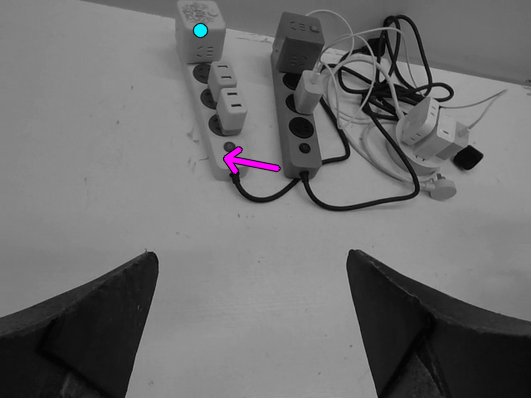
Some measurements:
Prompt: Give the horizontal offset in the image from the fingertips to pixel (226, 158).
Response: Left 4.5 cm.

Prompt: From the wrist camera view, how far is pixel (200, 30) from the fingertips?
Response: 36.3 cm.

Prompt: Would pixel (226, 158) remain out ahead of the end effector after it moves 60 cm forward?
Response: No.

